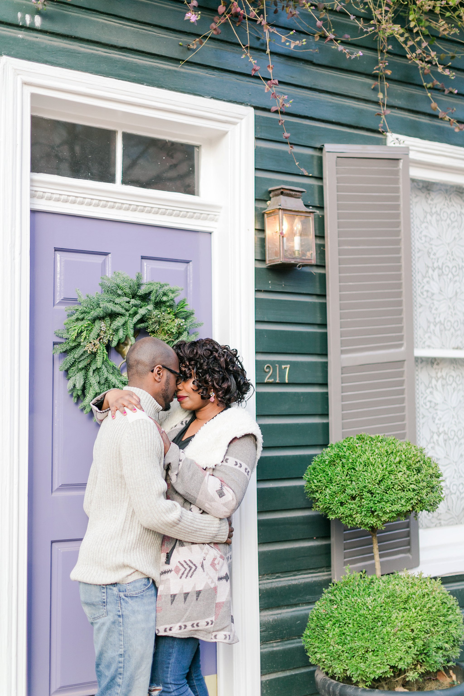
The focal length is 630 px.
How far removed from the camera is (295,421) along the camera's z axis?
3000 mm

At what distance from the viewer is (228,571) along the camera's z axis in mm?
2133

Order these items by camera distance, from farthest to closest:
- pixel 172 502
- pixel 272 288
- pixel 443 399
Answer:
1. pixel 443 399
2. pixel 272 288
3. pixel 172 502

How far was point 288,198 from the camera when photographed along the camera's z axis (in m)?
2.93

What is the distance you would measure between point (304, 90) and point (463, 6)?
134 cm

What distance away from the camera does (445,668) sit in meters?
2.54

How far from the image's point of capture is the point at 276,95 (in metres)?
2.93

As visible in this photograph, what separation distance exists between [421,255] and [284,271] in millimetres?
1065

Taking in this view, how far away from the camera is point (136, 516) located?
1989mm

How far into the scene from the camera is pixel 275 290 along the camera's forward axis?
118 inches

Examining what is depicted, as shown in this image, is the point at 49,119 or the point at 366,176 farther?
the point at 366,176

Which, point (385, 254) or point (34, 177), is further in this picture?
point (385, 254)

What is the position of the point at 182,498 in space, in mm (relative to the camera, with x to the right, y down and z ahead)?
(-166, 508, 2117)

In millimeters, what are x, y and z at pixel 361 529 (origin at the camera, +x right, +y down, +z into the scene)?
(629, 882, 3041)

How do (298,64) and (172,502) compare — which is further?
(298,64)

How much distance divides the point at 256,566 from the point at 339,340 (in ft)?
3.69

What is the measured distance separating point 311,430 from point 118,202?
1.39 m

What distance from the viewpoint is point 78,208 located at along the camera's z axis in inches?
104

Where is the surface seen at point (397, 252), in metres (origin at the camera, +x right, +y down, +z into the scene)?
(0.87, -0.50, 3.28)

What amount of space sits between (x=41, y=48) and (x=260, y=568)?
2385mm

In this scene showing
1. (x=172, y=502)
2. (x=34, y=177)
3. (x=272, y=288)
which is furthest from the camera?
(x=272, y=288)

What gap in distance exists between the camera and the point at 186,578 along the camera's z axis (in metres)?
2.05

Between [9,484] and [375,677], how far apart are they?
1.52 meters
